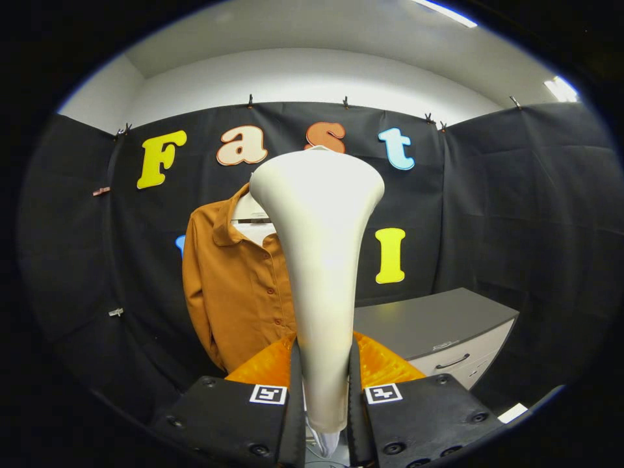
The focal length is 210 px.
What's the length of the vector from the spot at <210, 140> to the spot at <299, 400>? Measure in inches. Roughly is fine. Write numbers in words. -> forty-three inches
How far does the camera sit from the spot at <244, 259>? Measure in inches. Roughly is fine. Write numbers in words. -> nineteen inches
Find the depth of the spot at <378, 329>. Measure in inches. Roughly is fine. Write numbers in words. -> nineteen inches
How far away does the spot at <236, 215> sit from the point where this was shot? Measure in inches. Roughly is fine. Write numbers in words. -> twenty inches
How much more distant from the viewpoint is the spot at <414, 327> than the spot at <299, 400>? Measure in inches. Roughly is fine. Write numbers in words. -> fifteen inches
